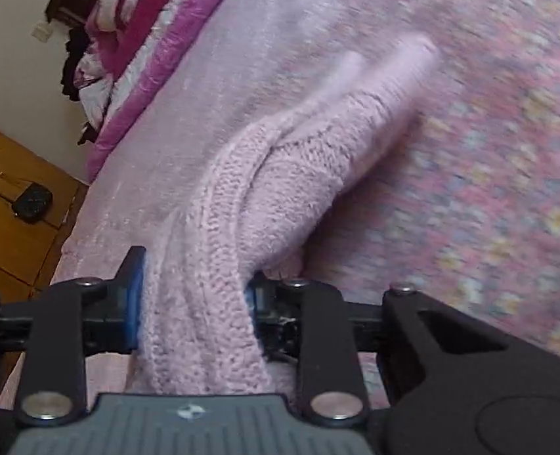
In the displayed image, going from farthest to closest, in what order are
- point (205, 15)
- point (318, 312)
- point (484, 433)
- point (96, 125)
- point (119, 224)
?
point (96, 125) → point (205, 15) → point (119, 224) → point (318, 312) → point (484, 433)

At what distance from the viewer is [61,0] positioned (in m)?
1.993

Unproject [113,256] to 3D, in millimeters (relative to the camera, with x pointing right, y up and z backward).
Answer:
(-203, -39, -588)

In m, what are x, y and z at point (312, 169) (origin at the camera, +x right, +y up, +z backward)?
(0.010, 0.017, -0.149)

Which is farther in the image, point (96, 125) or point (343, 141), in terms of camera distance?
point (96, 125)

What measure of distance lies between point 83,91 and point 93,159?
762mm

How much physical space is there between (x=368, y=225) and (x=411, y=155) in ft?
0.104

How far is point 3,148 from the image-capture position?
2.619 meters

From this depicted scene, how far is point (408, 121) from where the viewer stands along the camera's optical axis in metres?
0.188

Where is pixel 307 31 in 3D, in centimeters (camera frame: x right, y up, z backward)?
(2.6, 15.7, -37.9)

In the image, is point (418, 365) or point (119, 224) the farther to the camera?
point (119, 224)

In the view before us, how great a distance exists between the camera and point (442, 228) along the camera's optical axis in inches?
6.22

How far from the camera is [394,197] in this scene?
7.33 inches

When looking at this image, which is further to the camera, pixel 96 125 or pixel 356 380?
pixel 96 125

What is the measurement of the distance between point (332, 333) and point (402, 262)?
0.089m

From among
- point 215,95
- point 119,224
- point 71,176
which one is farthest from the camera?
point 71,176

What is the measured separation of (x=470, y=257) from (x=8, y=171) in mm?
2945

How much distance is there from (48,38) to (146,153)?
1874 mm

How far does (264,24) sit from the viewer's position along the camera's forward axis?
1.741 ft

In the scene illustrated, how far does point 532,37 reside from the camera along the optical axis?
0.155 metres

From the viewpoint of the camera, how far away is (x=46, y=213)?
2.616 metres

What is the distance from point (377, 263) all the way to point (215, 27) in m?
0.812

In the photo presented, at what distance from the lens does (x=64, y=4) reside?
6.585 ft
